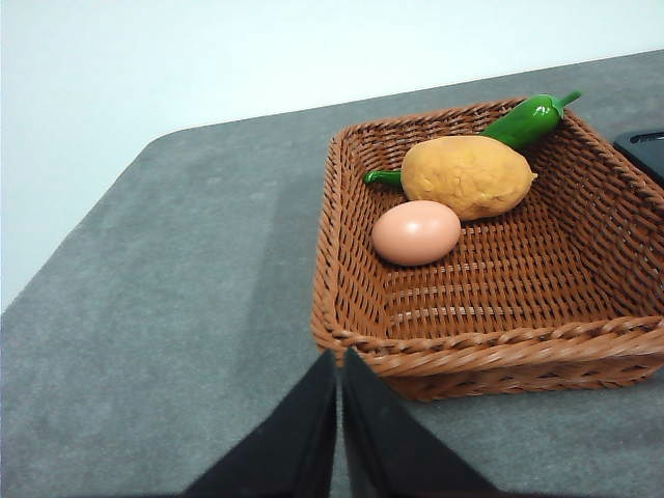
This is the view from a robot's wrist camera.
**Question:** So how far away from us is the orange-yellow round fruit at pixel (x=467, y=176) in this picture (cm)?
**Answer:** 32.4

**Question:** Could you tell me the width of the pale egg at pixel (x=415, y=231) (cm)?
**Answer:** 6.0

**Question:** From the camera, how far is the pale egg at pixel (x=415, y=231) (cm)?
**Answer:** 30.1

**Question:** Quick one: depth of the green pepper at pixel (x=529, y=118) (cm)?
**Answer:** 36.4

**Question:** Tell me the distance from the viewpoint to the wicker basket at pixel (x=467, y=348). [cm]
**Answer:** 19.3

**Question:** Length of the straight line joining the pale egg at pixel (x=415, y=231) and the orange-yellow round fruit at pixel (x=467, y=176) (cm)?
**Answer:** 6.0

